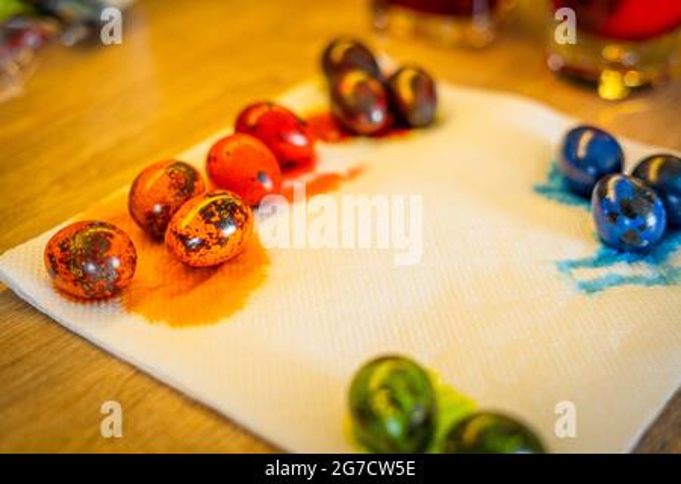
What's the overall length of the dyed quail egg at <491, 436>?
0.029 m
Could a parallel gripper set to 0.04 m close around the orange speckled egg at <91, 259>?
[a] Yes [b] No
a
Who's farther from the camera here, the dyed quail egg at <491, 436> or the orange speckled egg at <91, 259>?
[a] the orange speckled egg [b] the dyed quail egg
a
